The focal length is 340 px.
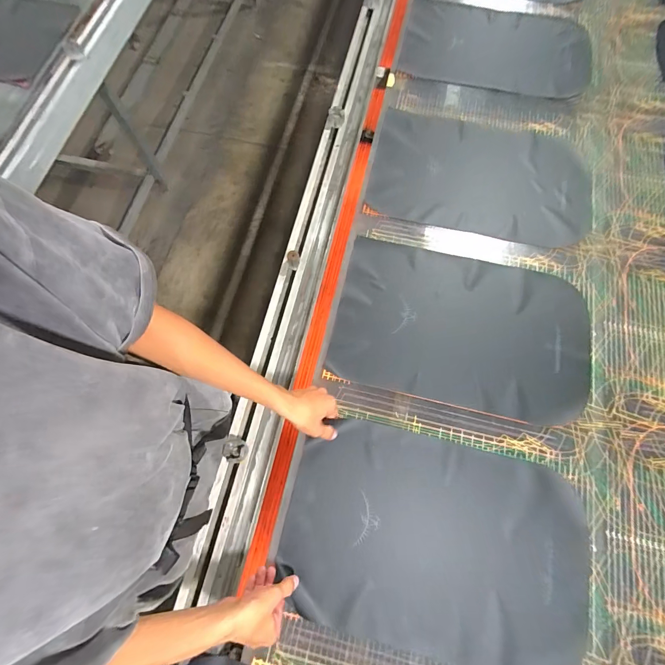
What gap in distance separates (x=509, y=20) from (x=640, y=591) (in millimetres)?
1581

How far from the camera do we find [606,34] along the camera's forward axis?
1.149 meters

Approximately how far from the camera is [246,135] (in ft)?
5.492

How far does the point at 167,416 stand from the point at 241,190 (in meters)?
1.498

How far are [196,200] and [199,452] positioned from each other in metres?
1.461

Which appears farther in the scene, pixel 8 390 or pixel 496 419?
pixel 496 419

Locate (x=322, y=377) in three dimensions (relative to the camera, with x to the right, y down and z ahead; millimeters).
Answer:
(-19, 88, 663)

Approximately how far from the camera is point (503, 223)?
0.783 meters

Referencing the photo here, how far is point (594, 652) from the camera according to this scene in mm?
528

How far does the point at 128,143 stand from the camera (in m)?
1.415

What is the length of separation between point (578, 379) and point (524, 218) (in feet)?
1.258

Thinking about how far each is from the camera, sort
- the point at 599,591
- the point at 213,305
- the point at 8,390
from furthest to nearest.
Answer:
the point at 213,305 > the point at 599,591 > the point at 8,390

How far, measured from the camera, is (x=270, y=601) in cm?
46.2

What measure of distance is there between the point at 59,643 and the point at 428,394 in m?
0.577

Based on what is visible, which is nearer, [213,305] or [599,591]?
[599,591]

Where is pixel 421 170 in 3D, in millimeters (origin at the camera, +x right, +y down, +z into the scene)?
(211, -385, 806)

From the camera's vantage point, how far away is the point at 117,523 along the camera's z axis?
0.303 m

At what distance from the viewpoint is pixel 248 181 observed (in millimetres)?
1663

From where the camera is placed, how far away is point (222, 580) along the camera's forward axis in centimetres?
55.4

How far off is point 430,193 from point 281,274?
1.328 ft

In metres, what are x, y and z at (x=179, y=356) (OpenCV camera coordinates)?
(-0.187, 0.029, 0.417)

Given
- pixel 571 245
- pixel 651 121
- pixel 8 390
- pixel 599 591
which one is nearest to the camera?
pixel 8 390

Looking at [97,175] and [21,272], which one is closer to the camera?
[21,272]
